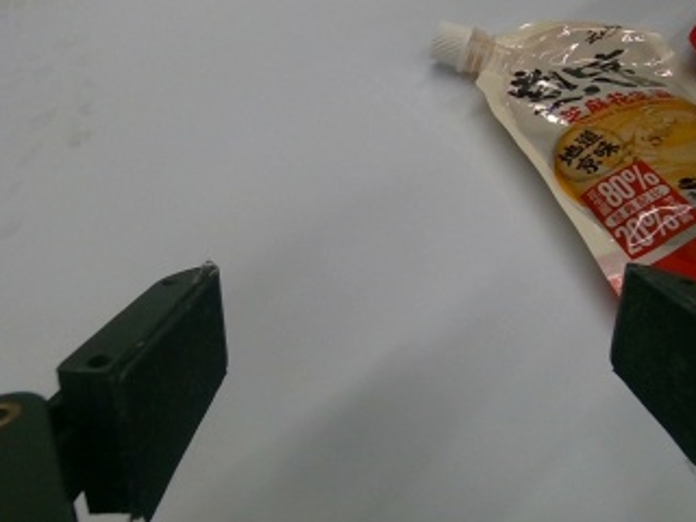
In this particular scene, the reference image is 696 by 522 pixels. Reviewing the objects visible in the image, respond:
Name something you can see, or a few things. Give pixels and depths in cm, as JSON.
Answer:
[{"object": "spouted pouch", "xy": [649, 164], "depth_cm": 15.3}]

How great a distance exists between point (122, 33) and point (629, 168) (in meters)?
0.277

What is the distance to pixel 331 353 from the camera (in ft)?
0.493

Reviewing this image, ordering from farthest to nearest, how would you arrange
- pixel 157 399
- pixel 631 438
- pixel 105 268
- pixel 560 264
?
1. pixel 105 268
2. pixel 560 264
3. pixel 631 438
4. pixel 157 399

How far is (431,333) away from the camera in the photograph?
15.0 centimetres

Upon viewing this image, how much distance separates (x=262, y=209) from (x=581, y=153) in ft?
0.399

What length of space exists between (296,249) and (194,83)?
123mm

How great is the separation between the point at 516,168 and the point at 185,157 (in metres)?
0.141

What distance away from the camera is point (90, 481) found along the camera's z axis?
0.068 m

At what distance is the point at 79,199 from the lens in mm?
203

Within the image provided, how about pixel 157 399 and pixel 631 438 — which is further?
pixel 631 438

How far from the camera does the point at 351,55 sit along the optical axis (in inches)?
9.46

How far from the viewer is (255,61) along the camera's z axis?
246mm

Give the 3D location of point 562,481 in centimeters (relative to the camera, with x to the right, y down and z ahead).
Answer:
(5.7, 5.8, 12.2)

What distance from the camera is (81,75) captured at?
25.8 centimetres

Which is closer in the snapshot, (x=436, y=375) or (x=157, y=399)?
(x=157, y=399)

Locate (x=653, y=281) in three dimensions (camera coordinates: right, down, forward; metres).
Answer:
(0.055, 0.004, 0.082)

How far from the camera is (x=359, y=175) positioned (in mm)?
192
